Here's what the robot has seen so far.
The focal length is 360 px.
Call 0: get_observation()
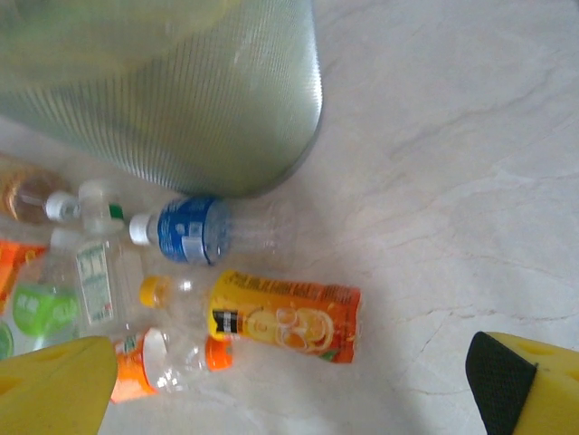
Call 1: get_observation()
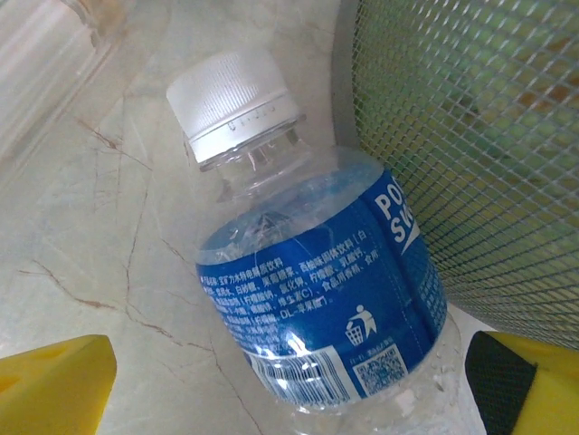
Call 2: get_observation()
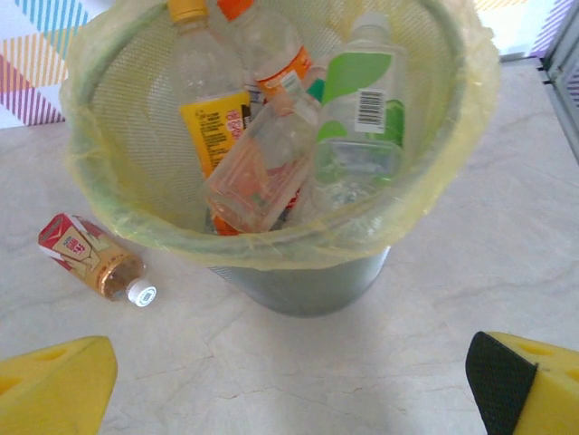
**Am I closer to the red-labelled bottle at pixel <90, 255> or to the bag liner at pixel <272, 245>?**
The bag liner

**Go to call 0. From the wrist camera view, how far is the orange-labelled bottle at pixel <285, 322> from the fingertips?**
~19.4 cm

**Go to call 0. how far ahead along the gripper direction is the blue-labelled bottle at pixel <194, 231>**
~20.9 cm

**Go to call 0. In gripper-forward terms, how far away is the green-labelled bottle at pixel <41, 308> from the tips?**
~20.2 cm

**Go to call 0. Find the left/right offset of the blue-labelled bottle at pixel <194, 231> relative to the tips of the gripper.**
Left: 8.2 cm

